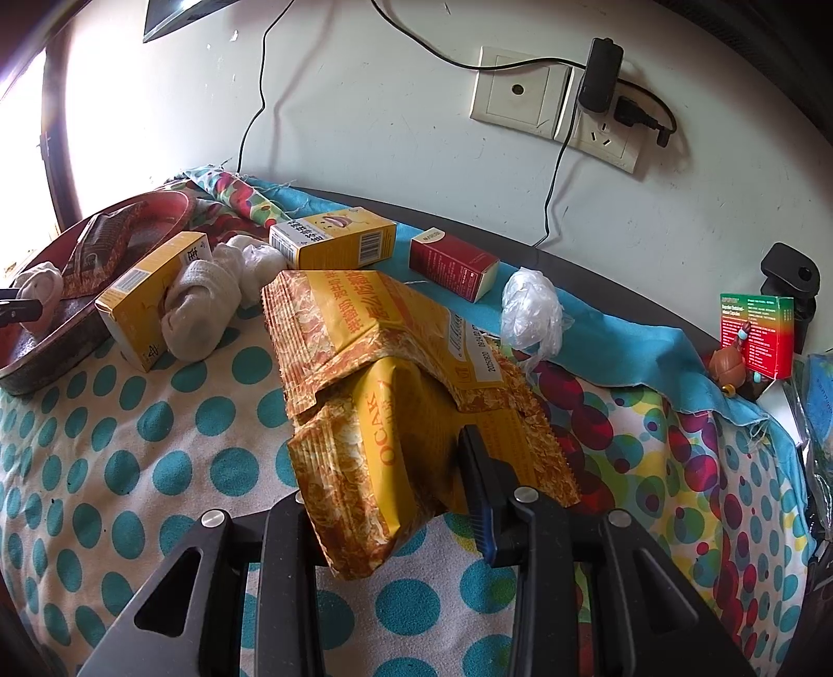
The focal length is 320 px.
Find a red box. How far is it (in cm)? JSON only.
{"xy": [450, 263], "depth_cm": 21.5}
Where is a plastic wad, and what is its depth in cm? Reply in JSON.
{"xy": [530, 312], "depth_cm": 16.9}
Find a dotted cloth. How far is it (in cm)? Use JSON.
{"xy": [156, 442], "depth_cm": 12.0}
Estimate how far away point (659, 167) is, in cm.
20.2
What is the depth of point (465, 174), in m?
0.30
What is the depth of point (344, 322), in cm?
9.9
